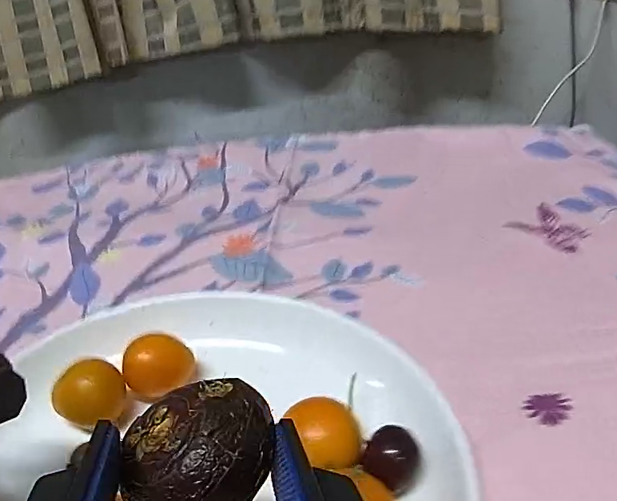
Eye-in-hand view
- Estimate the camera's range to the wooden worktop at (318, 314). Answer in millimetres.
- Wooden worktop not found.
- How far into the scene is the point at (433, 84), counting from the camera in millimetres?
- 970 mm.
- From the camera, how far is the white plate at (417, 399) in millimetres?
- 215 mm.
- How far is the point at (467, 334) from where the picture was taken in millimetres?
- 284 mm.
